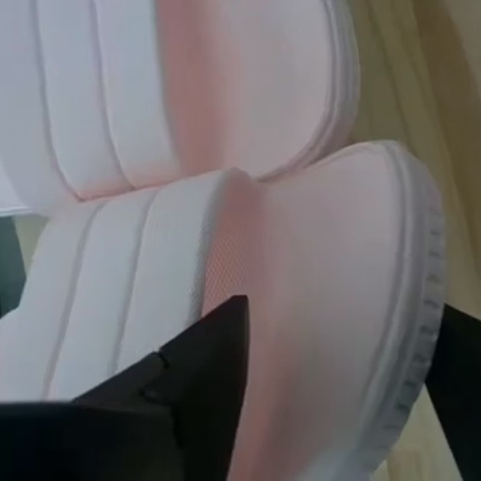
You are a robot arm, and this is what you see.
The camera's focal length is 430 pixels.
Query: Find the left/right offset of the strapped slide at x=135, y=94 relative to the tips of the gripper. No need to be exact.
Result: left by 0.06 meters
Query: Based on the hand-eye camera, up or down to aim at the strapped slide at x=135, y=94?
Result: up
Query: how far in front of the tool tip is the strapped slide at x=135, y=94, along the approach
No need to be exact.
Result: roughly 0.05 meters
